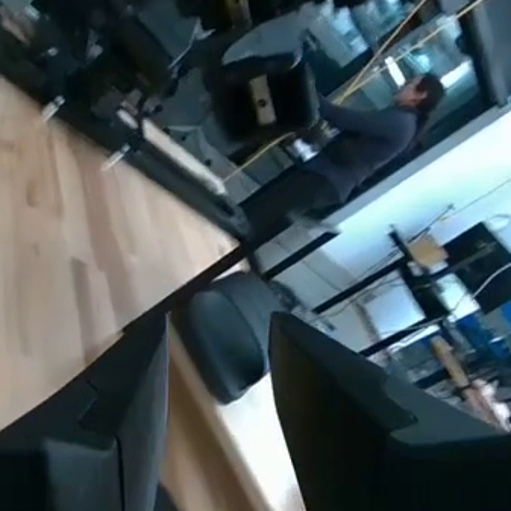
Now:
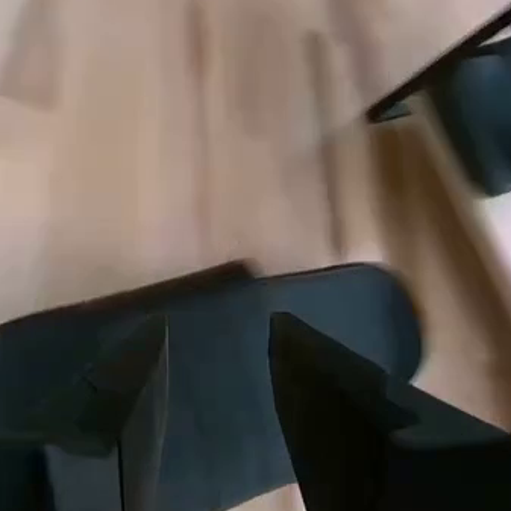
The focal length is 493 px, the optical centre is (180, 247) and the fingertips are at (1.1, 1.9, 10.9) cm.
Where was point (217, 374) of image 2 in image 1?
out of view
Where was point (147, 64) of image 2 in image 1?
out of view
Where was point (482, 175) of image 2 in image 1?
[217, 385]
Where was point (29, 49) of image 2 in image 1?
out of view
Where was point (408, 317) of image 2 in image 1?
out of view
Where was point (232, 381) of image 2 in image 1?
out of view
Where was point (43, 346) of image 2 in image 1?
out of view
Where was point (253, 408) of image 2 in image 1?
out of view
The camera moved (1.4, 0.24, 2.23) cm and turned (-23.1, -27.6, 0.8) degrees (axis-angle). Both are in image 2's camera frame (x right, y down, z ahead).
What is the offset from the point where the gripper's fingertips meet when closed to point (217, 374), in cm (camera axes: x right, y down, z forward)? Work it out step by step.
In image 1: out of view, so can't triangulate
Estimated depth ≈ 20.3 cm
Right of the camera = (x - centre x) · depth / focal length = (217 - 180) · 20.3 / 493 = 1.5 cm
Down from the camera = (y - centre y) · depth / focal length = (374 - 247) · 20.3 / 493 = 5.2 cm
From the fingertips = (right, down, depth) - fingertips = (1.5, 5.2, 20.3) - (1.1, 1.9, 10.9) = (0.4, 3.3, 9.4) cm
Between the fingers? no
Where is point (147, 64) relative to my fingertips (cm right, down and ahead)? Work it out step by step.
In image 1: out of view, so can't triangulate
Estimated depth ≈ 29.9 cm
Right of the camera = (x - centre x) · depth / focal length = (147 - 180) · 29.9 / 493 = -2.0 cm
Down from the camera = (y - centre y) · depth / focal length = (64 - 247) · 29.9 / 493 = -11.1 cm
From the fingertips = (right, down, depth) - fingertips = (-2.0, -11.1, 29.9) - (1.1, 1.9, 10.9) = (-3.1, -13.0, 19.0) cm
Between the fingers? no
